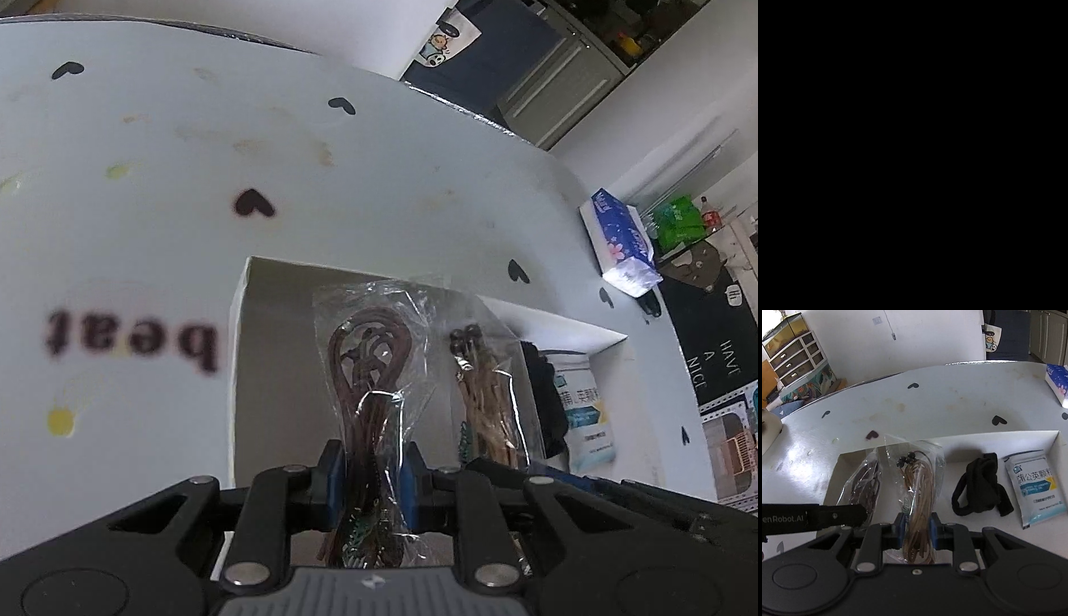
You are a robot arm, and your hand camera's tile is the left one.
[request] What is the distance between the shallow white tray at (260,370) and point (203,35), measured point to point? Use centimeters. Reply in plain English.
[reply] That's roughly 35 cm.
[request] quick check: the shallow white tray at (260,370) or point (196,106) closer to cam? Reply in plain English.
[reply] Looks like the shallow white tray at (260,370).
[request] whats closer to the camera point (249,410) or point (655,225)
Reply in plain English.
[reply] Point (249,410), it seems.
